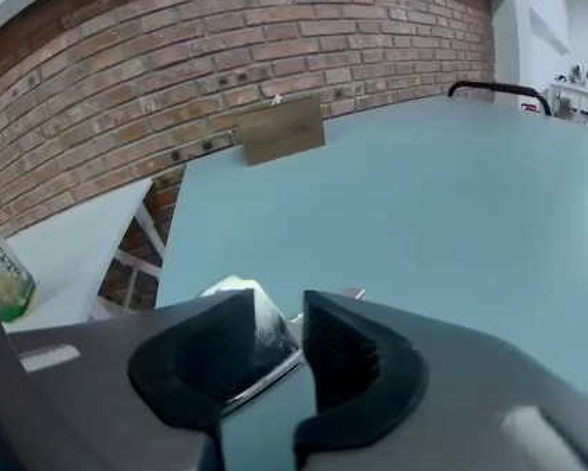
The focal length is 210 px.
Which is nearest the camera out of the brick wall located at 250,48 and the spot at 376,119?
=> The nearer one is the brick wall located at 250,48.
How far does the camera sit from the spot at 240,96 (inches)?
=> It's 20.7 in away.
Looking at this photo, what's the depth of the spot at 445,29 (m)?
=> I'd say 0.602 m.
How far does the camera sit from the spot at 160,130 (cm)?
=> The camera is 49.5 cm from the spot at 160,130.
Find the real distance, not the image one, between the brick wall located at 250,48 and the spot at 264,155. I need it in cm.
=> ~37.5 cm
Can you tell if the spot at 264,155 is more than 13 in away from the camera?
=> Yep.
